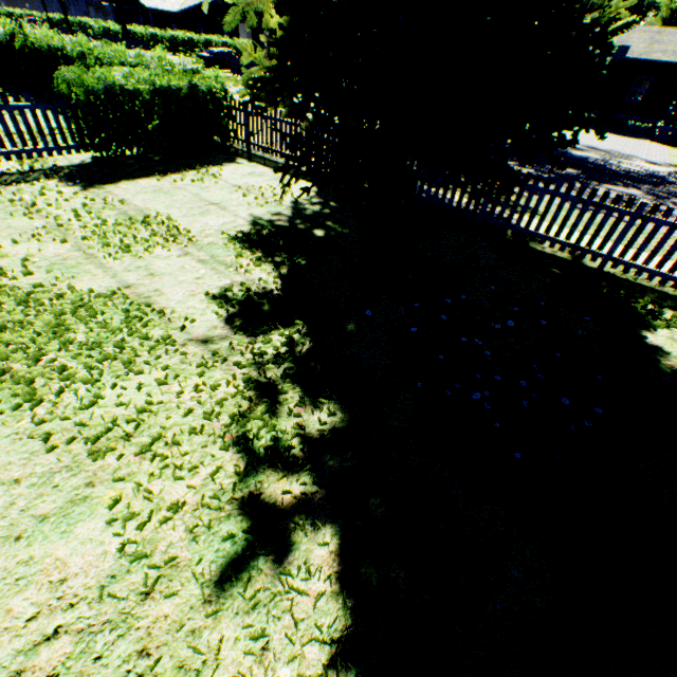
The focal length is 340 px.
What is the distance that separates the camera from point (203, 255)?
17.9ft

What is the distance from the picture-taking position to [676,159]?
62.3 ft

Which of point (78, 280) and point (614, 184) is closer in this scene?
point (78, 280)

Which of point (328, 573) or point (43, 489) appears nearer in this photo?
point (328, 573)

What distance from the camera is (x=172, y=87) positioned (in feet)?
28.3

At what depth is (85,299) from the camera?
4289mm

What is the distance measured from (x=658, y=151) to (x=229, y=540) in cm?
3005

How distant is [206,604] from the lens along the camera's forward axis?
213cm

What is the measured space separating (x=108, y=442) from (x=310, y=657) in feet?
7.20

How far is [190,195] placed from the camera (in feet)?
24.2

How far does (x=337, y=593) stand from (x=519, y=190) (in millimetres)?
7492

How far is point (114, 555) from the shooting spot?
7.45ft

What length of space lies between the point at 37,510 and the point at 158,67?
11.8 metres

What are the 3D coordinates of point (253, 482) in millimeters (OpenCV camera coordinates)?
(-689, 1168, 2738)

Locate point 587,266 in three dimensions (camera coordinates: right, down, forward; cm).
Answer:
(490, -142, 666)

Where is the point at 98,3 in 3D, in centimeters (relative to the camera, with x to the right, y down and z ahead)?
(-4972, -6948, 7025)

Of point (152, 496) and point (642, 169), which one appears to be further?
point (642, 169)

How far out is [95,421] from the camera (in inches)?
119

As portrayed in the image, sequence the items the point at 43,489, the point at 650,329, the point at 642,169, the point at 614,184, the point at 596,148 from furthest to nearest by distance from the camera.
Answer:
the point at 596,148, the point at 642,169, the point at 614,184, the point at 650,329, the point at 43,489

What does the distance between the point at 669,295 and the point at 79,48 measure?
59.3 feet

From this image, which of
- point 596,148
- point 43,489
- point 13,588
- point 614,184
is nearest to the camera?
point 13,588

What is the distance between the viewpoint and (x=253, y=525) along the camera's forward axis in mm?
2449

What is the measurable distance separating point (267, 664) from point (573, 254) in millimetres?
7876
